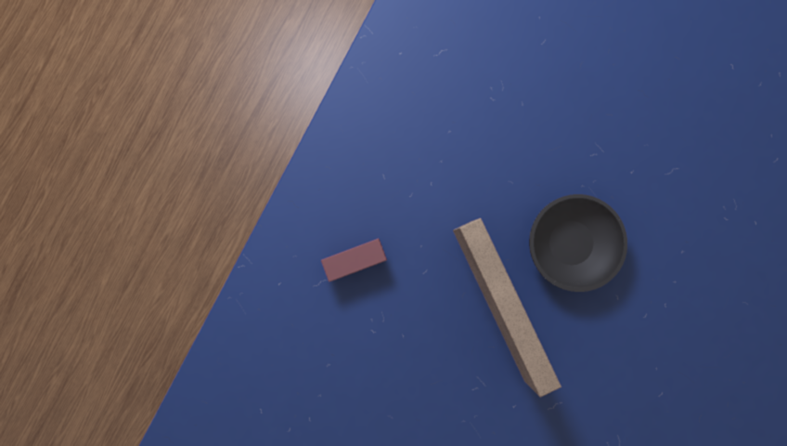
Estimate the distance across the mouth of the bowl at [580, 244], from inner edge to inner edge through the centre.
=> Around 10.1 centimeters.
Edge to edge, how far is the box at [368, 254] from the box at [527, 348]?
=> Around 8.4 centimeters.
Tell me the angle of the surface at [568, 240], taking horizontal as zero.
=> Around 0 deg.
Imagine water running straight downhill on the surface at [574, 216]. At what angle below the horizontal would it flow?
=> Around 25 deg.
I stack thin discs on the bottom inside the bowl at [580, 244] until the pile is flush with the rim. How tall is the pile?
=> Around 2.7 centimeters.
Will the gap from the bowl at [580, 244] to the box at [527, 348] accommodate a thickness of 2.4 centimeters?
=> Yes.
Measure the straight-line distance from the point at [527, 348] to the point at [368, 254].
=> Around 19.8 centimeters.
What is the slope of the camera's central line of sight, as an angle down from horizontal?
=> Around 87 deg.
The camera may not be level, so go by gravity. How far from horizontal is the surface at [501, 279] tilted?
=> Around 0 deg.
